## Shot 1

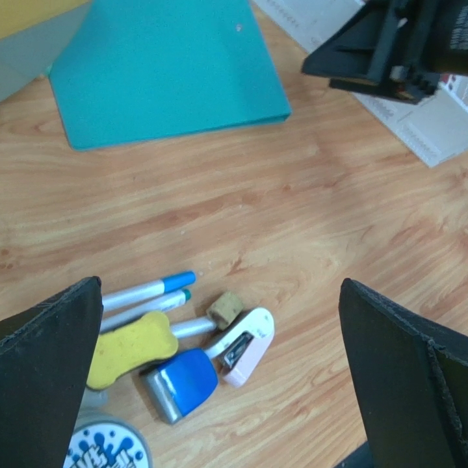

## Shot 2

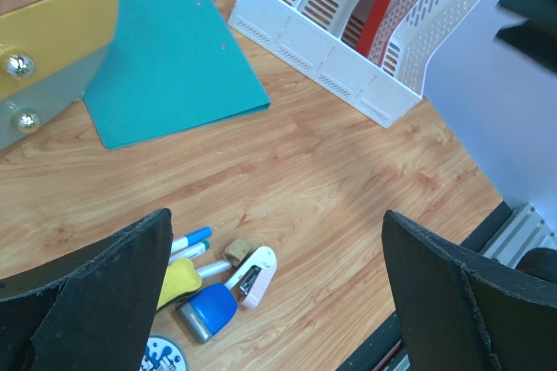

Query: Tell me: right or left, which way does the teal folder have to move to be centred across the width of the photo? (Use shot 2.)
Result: right
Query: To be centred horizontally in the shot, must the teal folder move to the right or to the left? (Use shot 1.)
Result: right
